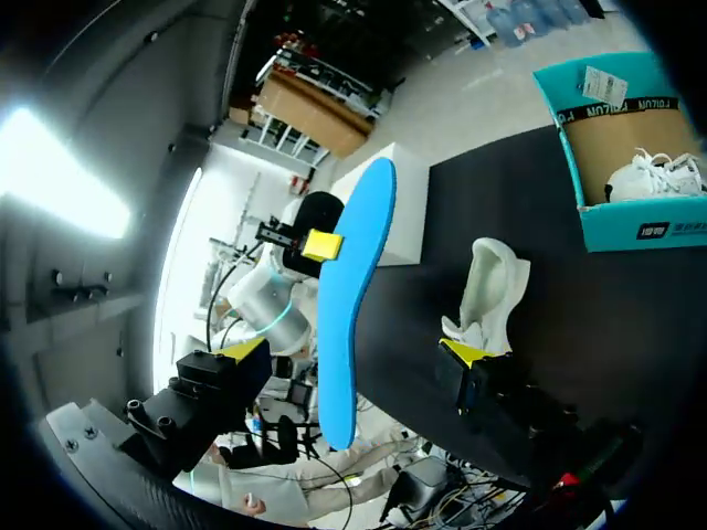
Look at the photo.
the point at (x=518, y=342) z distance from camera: 0.3 m
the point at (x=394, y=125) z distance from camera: 2.5 m
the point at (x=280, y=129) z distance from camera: 4.2 m
